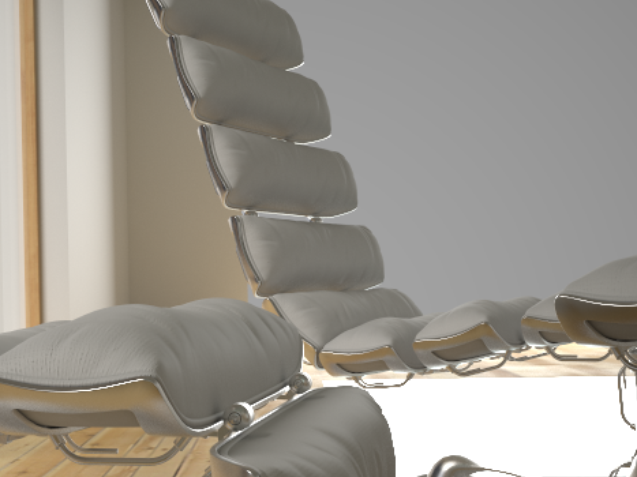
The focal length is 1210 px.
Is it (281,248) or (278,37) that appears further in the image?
(278,37)

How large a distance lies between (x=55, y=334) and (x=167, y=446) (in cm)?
227

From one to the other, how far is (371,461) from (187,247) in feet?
21.5

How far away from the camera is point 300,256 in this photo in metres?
2.01

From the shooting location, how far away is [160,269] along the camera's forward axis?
749 centimetres

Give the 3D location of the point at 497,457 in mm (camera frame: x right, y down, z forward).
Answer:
(406, 499, 2758)

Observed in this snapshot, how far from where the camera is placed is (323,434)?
3.09 feet

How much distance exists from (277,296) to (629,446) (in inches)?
53.1

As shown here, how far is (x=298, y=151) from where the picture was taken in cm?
219

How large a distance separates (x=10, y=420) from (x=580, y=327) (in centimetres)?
49

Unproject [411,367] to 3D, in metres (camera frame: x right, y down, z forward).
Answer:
(0.14, 0.20, 1.88)

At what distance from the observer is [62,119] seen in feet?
17.7

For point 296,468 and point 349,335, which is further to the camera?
point 349,335

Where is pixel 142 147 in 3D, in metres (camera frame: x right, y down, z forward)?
(-1.10, -0.56, 7.51)

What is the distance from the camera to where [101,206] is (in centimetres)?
641

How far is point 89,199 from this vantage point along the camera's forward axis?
6.01 m

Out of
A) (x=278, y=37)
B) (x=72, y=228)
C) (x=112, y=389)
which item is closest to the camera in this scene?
(x=112, y=389)

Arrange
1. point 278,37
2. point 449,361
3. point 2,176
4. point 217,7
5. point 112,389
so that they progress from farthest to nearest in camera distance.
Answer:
point 2,176 → point 278,37 → point 217,7 → point 449,361 → point 112,389

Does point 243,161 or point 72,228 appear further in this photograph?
point 72,228

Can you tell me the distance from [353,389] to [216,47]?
962mm

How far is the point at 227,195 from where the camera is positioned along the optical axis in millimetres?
1958

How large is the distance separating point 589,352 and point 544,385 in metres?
2.00

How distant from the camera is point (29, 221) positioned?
5270mm
